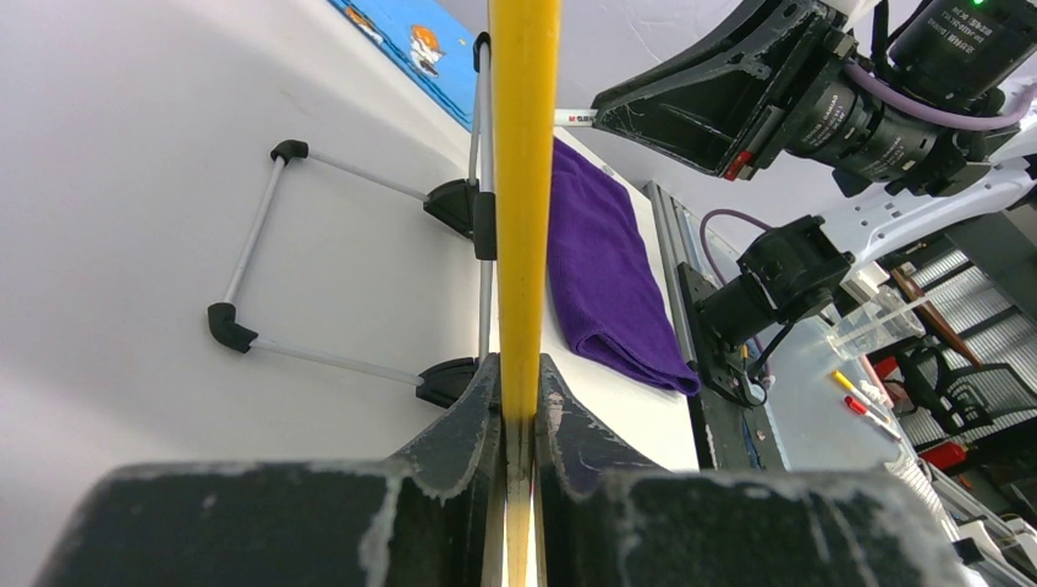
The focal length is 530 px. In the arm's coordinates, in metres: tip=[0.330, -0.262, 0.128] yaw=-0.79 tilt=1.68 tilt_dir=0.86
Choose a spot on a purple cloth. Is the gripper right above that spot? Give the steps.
Purple cloth: at (616, 329)
Where the gripper would land: (349, 518)
Error right in the image ≈ 0.172 m
Error up in the image ≈ 0.193 m
Image right, in the arm's axes = (cos(yaw), sin(yaw)) = (cos(-0.79), sin(-0.79)) = (0.704, -0.710)
Image up, in the arm's axes = (-sin(yaw), cos(yaw)) = (0.710, 0.704)
Move = error right × image right + error up × image up = 0.172 × (0.704, -0.710) + 0.193 × (0.710, 0.704) = (0.258, 0.014) m
Goal = tip + move = (0.330, -0.262) + (0.258, 0.014) = (0.588, -0.248) m
Length of the move = √(0.258² + 0.014²) = 0.258 m
Lined up (within 0.02 m)? 0.258 ≥ 0.02, so no
